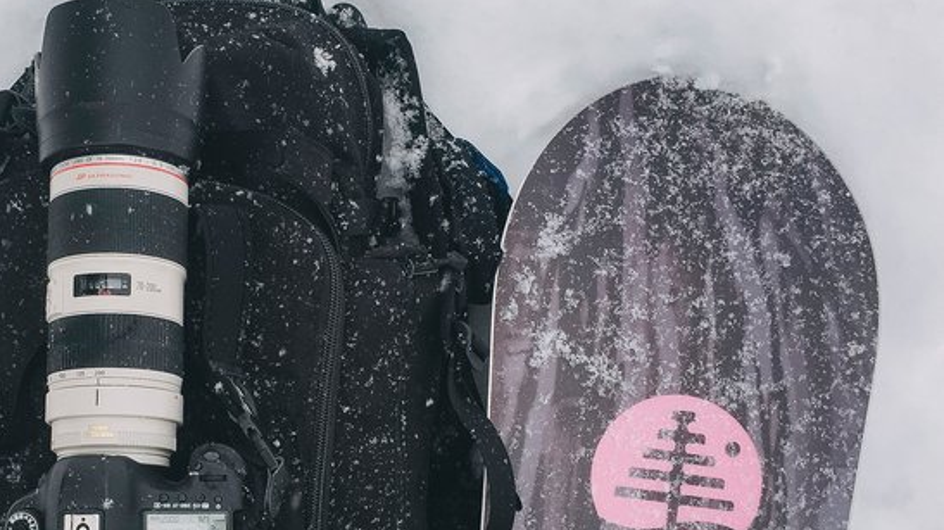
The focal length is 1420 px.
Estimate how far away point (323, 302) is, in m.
0.953
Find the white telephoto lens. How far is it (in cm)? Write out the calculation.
Pixel: (118, 306)
Edges: (114, 454), (118, 154)
Size in the image = sqrt((118 - 114)**2 + (454 - 154)**2) = 300 px
Actual size ~ 18.5 cm
Distance = focal length * actual size / size in the image = 1420 * 18.5 / 300 = 87.6 cm
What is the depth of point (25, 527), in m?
0.860
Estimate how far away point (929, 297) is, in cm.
115.0
